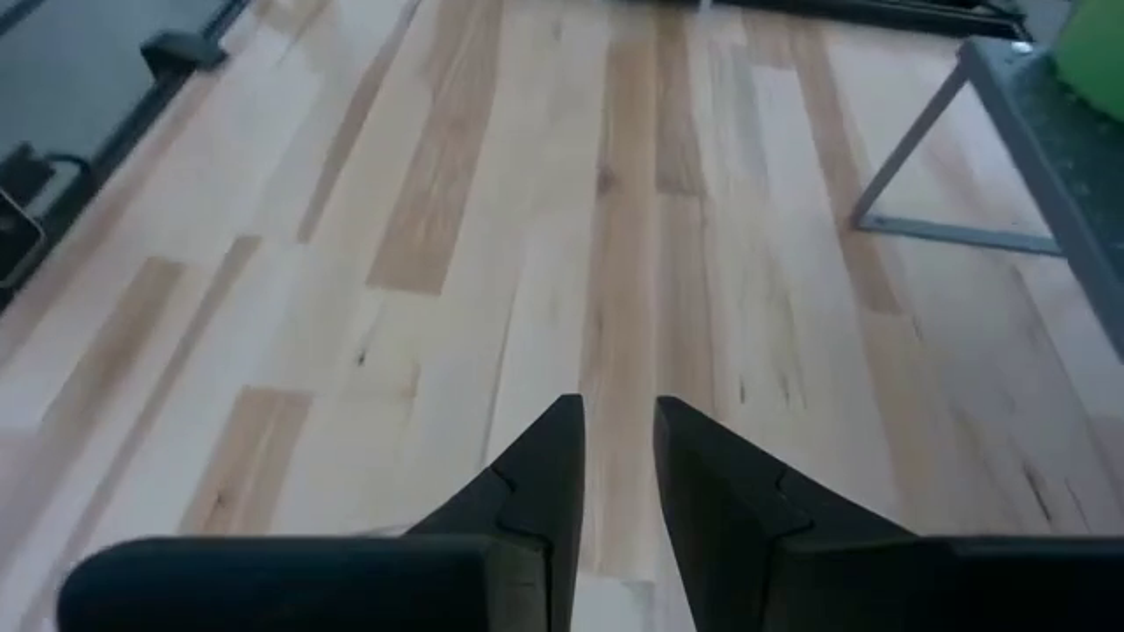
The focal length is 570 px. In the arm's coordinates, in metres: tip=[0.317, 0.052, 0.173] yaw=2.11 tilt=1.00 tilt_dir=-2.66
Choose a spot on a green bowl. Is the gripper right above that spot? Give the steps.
Green bowl: pixel (1091, 43)
Where the gripper would land: (549, 602)
Offset right in the image ≈ 0.236 m
Offset up in the image ≈ 0.212 m
Image right, in the arm's axes = (cos(yaw), sin(yaw)) = (cos(2.11), sin(2.11)) = (-0.513, 0.858)
Image up, in the arm's axes = (-sin(yaw), cos(yaw)) = (-0.858, -0.513)
Move = offset right × image right + offset up × image up = 0.236 × (-0.513, 0.858) + 0.212 × (-0.858, -0.513) = (-0.303, 0.094) m
Goal = tip + move = (0.317, 0.052) + (-0.303, 0.094) = (0.014, 0.146) m
Distance to move = √((-0.303)² + 0.094²) = 0.317 m
Lined up (within 0.02 m)? 0.317 ≥ 0.02, so no
